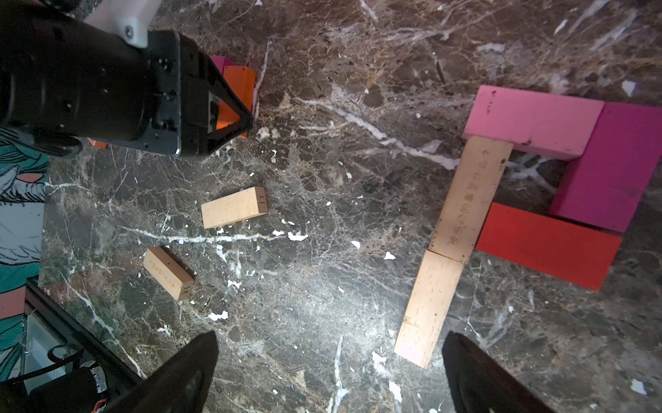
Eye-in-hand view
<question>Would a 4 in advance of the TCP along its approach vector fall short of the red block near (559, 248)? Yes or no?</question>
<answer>no</answer>
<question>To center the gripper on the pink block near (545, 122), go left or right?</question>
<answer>Right, no doubt.</answer>
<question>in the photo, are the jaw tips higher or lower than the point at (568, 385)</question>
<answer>The jaw tips are higher in the photo.</answer>
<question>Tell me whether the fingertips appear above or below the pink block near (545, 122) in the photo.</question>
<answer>In the photo, the fingertips are below the pink block near (545, 122).</answer>
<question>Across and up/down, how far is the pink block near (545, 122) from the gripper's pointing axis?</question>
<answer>You'd move 12.4 cm to the right and 7.1 cm up.</answer>
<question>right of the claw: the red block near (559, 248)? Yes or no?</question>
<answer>yes</answer>
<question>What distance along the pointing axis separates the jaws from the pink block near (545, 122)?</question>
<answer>7.9 cm.</answer>
